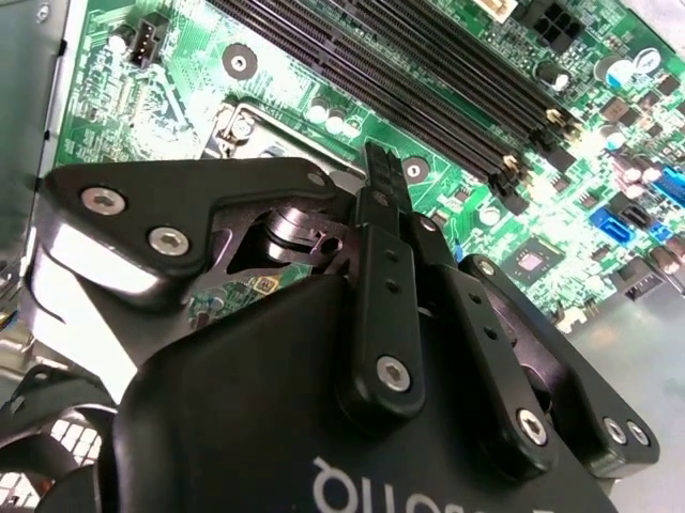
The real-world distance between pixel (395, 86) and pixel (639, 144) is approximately 9.4 cm.
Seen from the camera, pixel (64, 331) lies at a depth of 8.0 cm.
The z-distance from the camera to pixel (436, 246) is 12.5 cm.
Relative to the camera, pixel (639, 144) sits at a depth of 15.5 cm.
